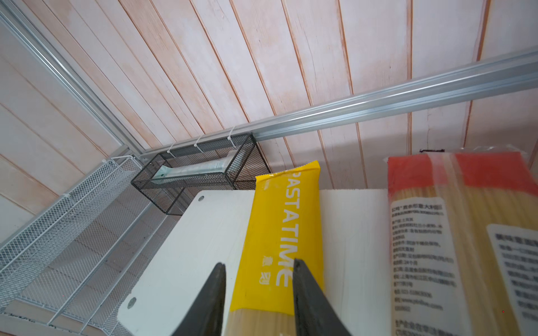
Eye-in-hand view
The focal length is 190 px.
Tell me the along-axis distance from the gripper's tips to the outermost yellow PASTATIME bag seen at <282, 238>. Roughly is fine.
Roughly 6 cm.
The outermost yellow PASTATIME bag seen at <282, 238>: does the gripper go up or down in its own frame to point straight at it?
Go down.
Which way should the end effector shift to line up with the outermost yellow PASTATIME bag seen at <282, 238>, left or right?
Right, no doubt.
